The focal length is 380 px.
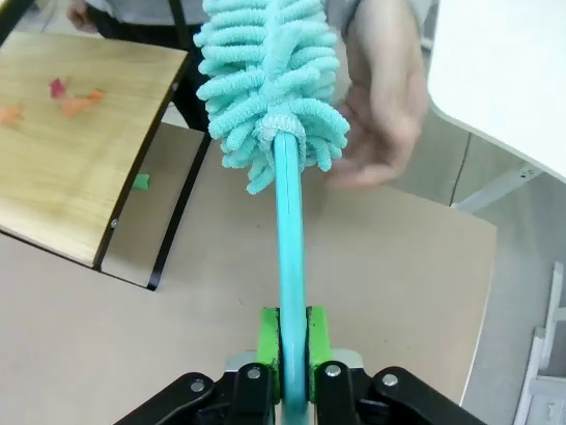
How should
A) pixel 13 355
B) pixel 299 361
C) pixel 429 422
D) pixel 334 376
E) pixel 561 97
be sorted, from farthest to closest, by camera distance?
pixel 561 97 → pixel 13 355 → pixel 299 361 → pixel 334 376 → pixel 429 422

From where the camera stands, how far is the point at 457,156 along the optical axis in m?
1.451

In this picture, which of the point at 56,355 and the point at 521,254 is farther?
the point at 521,254

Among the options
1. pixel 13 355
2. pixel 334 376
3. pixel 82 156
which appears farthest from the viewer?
pixel 13 355

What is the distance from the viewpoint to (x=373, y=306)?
416 mm

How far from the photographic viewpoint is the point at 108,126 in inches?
11.19

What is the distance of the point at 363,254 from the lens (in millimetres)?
431

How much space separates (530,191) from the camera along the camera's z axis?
4.859 feet

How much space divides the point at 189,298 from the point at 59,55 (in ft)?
0.979

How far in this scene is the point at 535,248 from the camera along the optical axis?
4.611 ft

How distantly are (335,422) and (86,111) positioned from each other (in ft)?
1.017

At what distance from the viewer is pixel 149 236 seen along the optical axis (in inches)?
16.64

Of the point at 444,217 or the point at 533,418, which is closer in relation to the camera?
the point at 444,217

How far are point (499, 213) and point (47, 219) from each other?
1630 millimetres

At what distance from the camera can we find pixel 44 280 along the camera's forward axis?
399mm

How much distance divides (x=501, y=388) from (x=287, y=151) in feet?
5.210

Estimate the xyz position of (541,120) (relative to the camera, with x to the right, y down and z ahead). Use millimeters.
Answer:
(442, -158, 520)

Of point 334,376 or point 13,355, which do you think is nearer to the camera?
point 334,376

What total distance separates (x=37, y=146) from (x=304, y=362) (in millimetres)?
293

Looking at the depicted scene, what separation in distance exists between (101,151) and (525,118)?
1.992 ft

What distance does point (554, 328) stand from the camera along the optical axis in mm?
1295

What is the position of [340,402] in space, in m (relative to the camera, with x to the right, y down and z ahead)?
(0.015, 0.050, 0.089)

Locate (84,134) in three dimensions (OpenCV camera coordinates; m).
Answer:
(-0.167, -0.067, 0.282)
